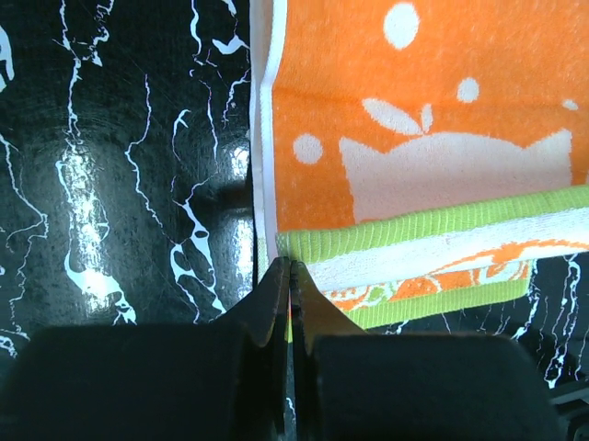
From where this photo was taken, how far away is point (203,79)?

0.194 m.

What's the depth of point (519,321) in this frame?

0.331 m.

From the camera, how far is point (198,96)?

0.195 m.

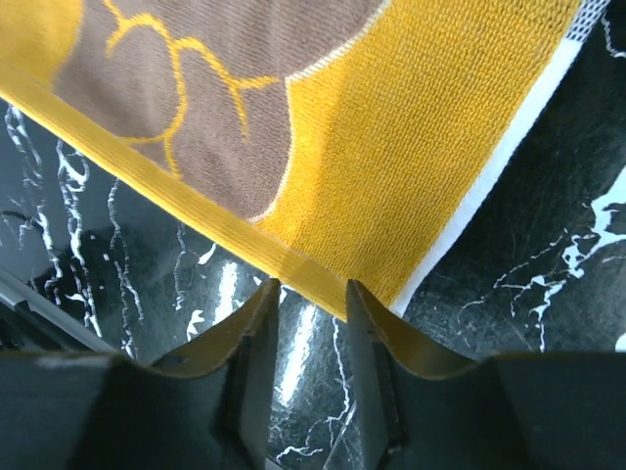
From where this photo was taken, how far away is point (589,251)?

0.118 m.

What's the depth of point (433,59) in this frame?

0.114 m.

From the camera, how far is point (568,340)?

0.130 m.

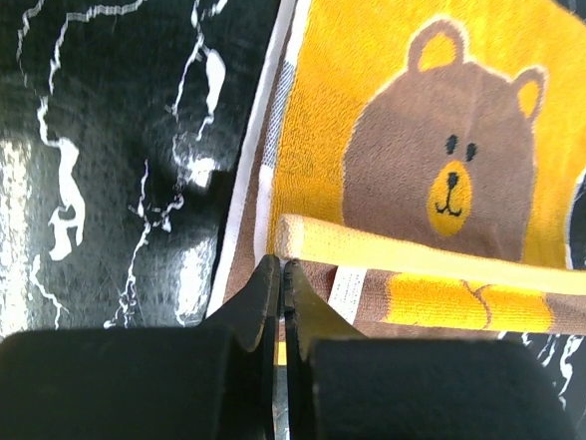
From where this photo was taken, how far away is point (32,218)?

0.160 m.

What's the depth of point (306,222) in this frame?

0.146 m.

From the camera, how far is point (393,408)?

0.031 m.

